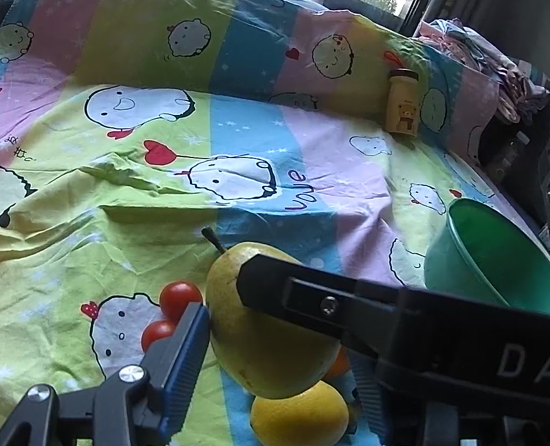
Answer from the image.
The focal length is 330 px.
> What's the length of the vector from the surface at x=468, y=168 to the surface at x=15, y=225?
82.7 centimeters.
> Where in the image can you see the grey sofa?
No grey sofa in view, so I can't say.
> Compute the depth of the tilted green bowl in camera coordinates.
36.6 centimeters.
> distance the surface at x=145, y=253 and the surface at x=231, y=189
11.4 centimeters.
